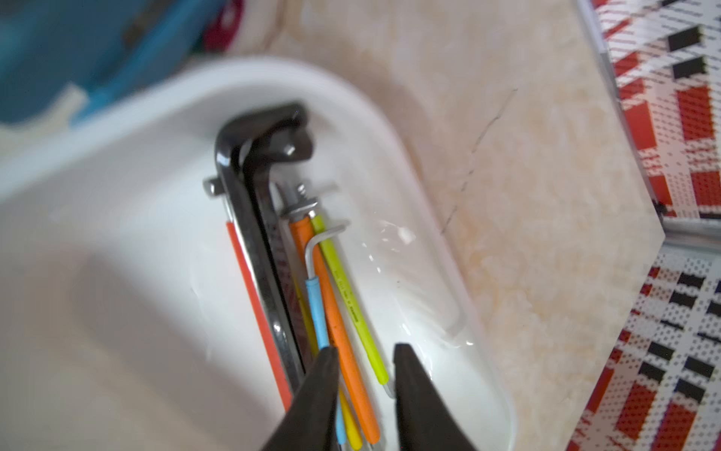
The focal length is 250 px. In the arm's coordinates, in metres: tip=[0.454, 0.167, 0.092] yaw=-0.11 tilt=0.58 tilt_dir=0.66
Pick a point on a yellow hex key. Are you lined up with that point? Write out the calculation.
Yellow hex key: at (334, 264)
Where the gripper would land: (322, 309)
Gap right in the picture ≈ 0.009 m
Gap up in the picture ≈ 0.023 m
Picture right, in the arm's axes = (cos(yaw), sin(yaw)) = (cos(-0.11), sin(-0.11)) = (0.994, -0.110)
Picture up, in the arm's axes = (-sin(yaw), cos(yaw)) = (0.110, 0.994)
Move = gap right × picture right + gap up × picture up = 0.009 × (0.994, -0.110) + 0.023 × (0.110, 0.994) = (0.011, 0.022) m
Target = tip + move = (0.454, 0.167) + (0.011, 0.022) = (0.465, 0.189) m
Distance to move = √(0.011² + 0.022²) = 0.025 m
Lined up (within 0.02 m)? 0.025 ≥ 0.02, so no
